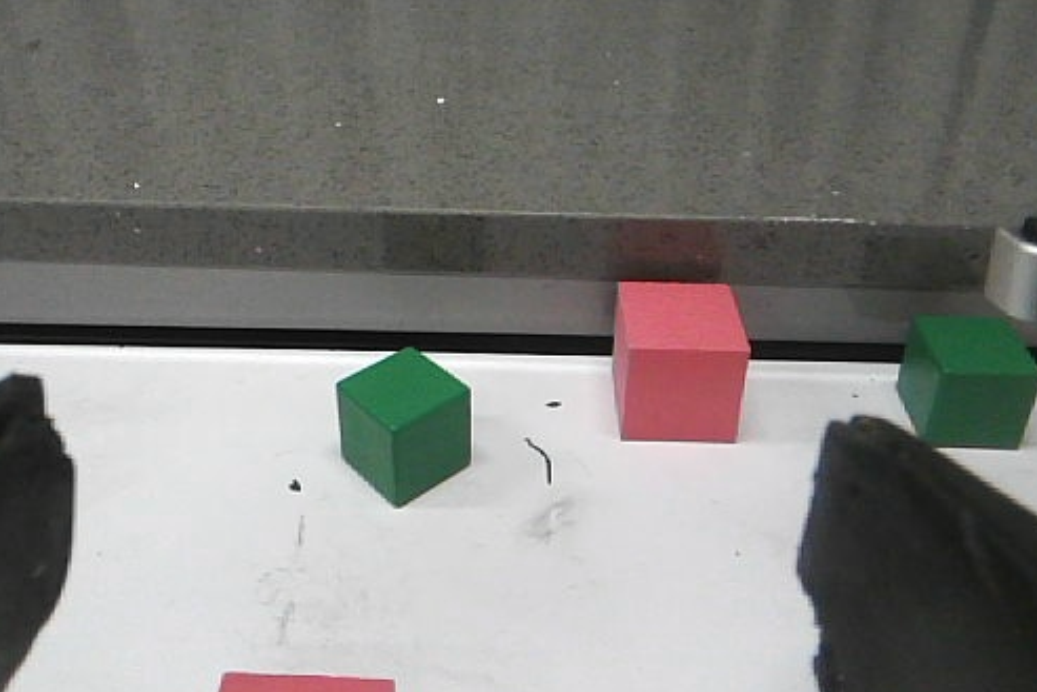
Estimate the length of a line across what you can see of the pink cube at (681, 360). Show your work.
Real span: about 8.1 cm
Edges: (678, 440), (684, 285)
Span in the image = sqrt((684 - 678)^2 + (440 - 285)^2) = 155 px
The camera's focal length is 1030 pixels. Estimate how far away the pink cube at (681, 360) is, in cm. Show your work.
Distance from the camera = focal length * real span / span in the image = 1030 * 8.1 / 155 = 53.8 cm
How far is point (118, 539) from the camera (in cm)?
48.1
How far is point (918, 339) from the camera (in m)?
0.540
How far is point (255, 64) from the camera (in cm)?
74.1
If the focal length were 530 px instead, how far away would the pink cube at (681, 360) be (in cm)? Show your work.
Distance from the camera = focal length * real span / span in the image = 530 * 8.1 / 155 = 27.7 cm
